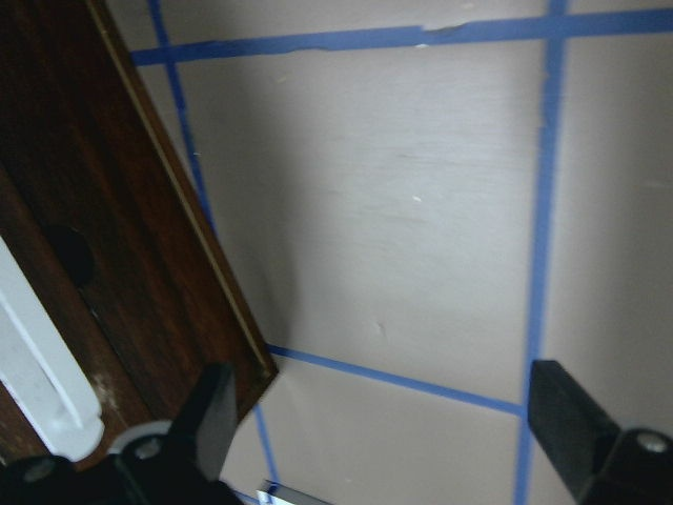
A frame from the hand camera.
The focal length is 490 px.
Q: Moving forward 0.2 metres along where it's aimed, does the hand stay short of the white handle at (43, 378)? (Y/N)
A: N
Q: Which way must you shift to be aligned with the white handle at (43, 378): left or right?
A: left
